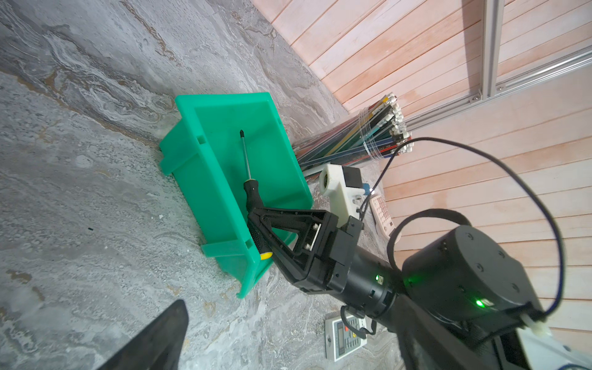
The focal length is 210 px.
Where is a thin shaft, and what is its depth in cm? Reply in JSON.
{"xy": [245, 156], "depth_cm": 26.6}
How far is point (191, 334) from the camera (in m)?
0.195
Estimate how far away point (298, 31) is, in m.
0.477
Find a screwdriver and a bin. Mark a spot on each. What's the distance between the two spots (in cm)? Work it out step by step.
Screwdriver: at (252, 195), depth ~ 22.1 cm
Bin: at (208, 179), depth ~ 18.0 cm
Offset in the image plane ~ 3.3 cm
Depth offset = 22.1 - 18.0 = 4.1 cm
Distance = sqrt(offset in the image plane**2 + depth offset**2) = sqrt(3.3**2 + 4.1**2) = 5.3 cm
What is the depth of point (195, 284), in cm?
20.9
